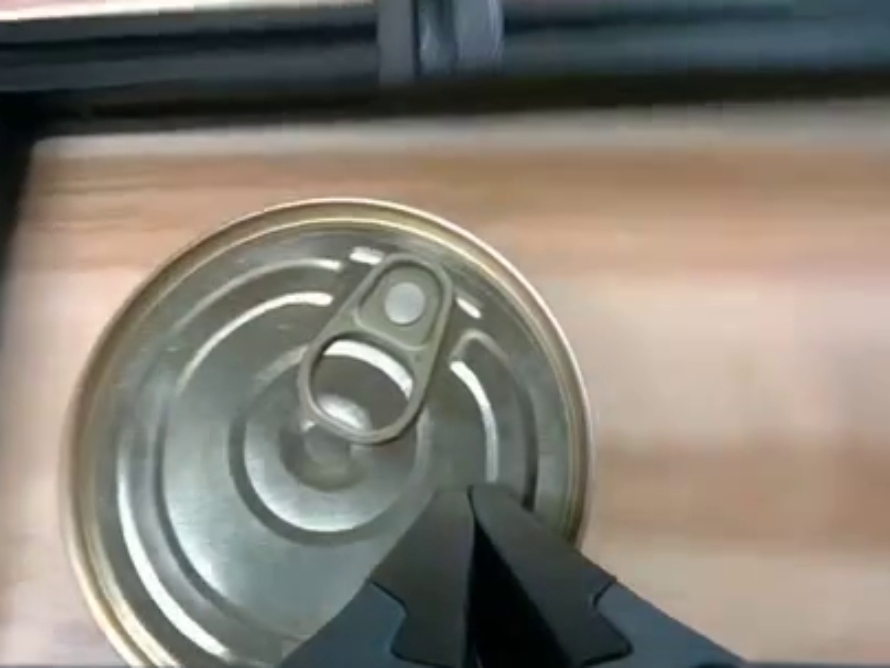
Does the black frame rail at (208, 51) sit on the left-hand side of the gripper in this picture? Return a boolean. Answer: True
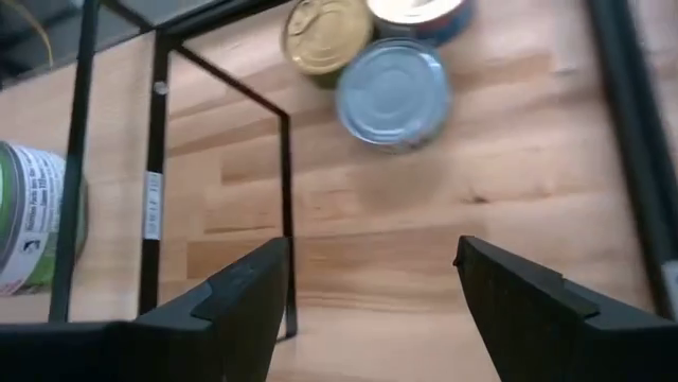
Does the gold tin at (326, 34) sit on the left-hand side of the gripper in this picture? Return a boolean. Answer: True
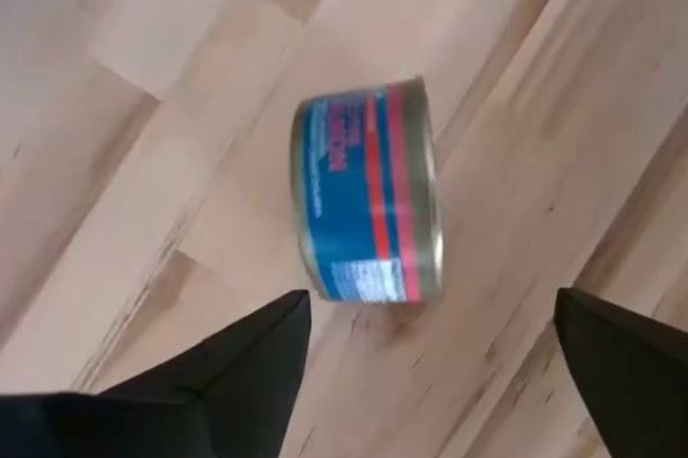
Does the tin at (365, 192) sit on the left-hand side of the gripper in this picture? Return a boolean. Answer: True
